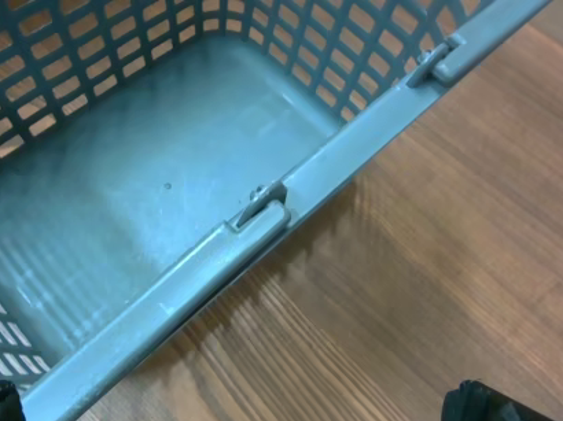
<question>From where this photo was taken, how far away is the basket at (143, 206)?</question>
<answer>448 mm</answer>
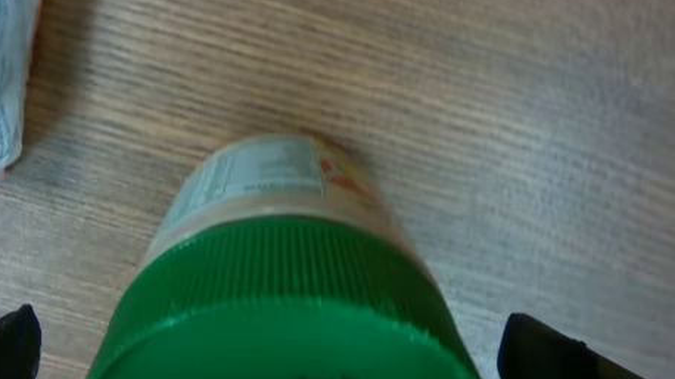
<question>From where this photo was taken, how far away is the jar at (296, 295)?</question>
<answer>66 mm</answer>
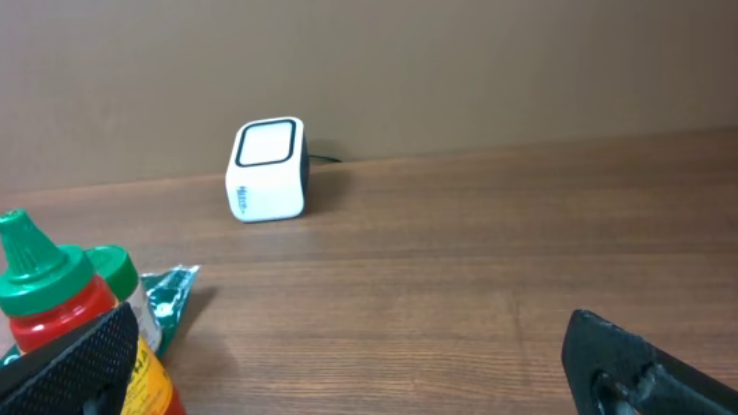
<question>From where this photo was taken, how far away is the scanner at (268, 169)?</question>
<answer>516 mm</answer>
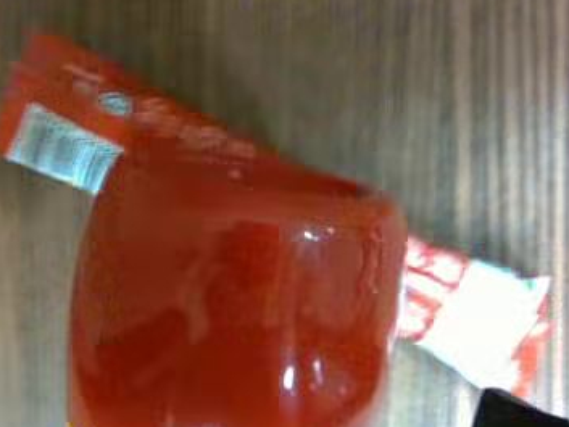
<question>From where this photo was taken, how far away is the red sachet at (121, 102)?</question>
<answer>125 mm</answer>
